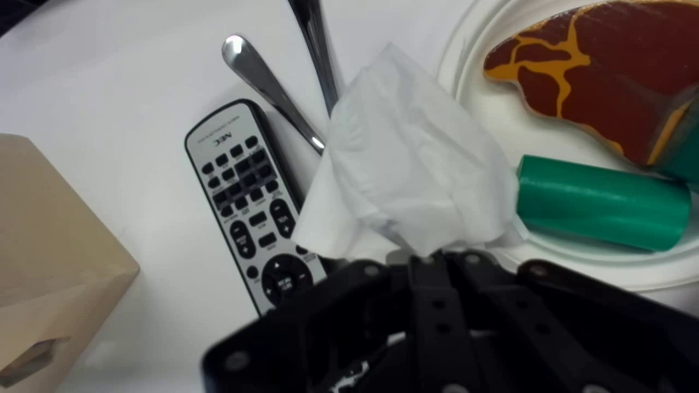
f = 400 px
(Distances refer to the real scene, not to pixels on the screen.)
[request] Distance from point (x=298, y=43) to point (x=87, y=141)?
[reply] 166 millimeters
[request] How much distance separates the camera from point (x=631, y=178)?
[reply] 161 millimeters
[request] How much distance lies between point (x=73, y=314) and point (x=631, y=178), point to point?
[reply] 297 millimeters
